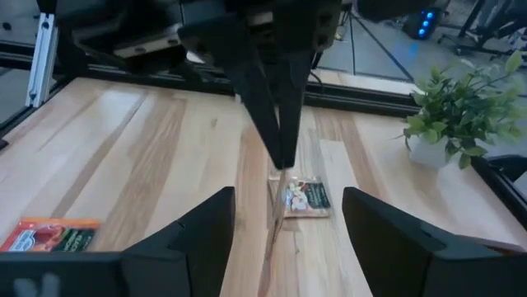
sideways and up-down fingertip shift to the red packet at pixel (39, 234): left 23 cm / down 12 cm
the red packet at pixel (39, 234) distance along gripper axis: 12 cm
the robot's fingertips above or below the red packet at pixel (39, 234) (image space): above
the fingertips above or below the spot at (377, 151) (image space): below
